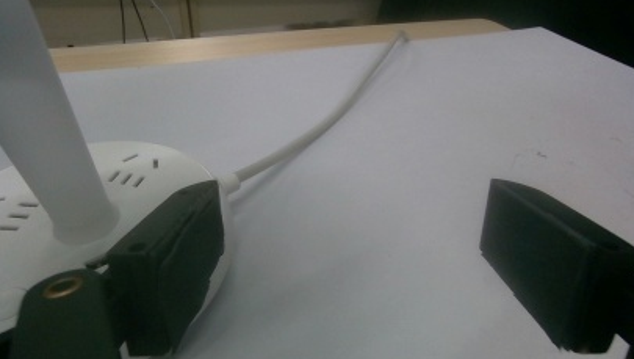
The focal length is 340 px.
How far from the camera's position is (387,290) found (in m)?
0.173

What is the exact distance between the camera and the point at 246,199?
0.206m

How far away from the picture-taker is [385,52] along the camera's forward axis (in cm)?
38.8

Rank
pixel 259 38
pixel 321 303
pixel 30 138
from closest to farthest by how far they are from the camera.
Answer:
1. pixel 30 138
2. pixel 321 303
3. pixel 259 38

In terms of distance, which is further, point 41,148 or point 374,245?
point 374,245

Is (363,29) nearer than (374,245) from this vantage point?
No

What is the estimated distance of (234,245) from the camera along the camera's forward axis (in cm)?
18.0

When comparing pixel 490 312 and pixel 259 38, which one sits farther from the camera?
pixel 259 38

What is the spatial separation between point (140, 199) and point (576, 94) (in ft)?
1.462

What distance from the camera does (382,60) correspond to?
14.56 inches

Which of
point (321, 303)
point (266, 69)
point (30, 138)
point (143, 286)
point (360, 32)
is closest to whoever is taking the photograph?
point (143, 286)

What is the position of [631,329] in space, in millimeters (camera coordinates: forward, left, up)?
(62, -58, -28)

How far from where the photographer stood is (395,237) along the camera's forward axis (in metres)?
0.198

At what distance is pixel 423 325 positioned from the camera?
0.162 m

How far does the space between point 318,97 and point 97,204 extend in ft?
0.666

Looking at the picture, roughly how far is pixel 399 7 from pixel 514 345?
1.565 metres

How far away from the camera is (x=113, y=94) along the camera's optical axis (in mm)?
266

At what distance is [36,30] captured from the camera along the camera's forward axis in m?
0.095

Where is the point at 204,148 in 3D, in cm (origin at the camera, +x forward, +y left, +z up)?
(23.5, 7.8, 2.2)

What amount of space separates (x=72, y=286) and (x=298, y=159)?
0.185 meters

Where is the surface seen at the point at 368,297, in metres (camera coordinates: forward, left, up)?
(0.169, -0.026, -0.058)

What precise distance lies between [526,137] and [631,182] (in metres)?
0.083

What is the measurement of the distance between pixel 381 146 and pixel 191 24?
1.321 meters
